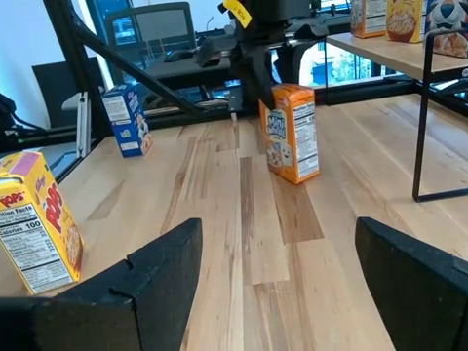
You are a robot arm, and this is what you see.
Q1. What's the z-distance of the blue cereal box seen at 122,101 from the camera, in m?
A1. approximately 0.553 m

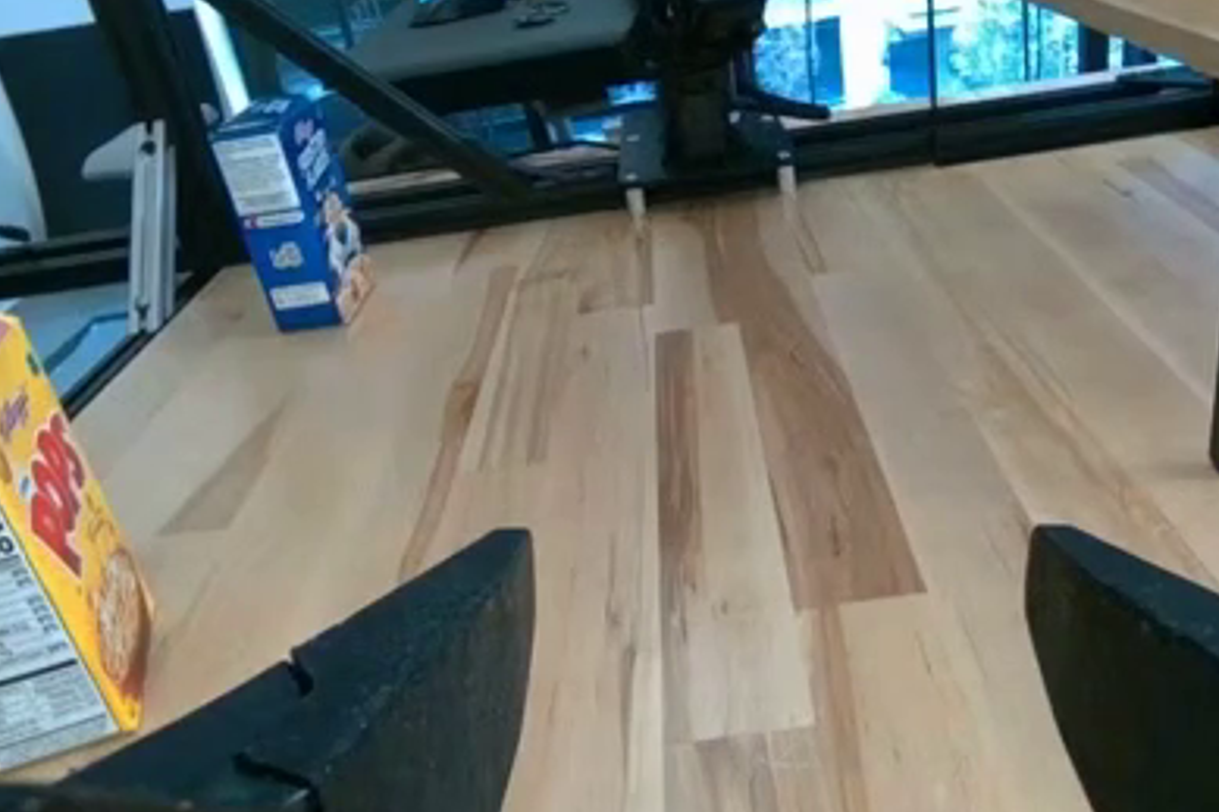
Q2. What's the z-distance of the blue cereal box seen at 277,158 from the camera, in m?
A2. approximately 0.554 m

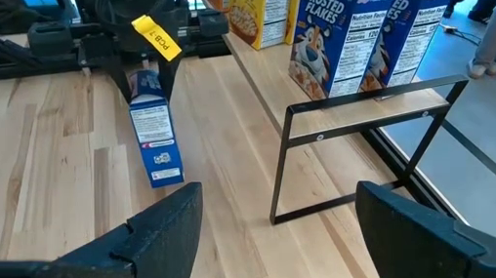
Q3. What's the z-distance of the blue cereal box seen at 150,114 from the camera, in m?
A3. approximately 0.333 m

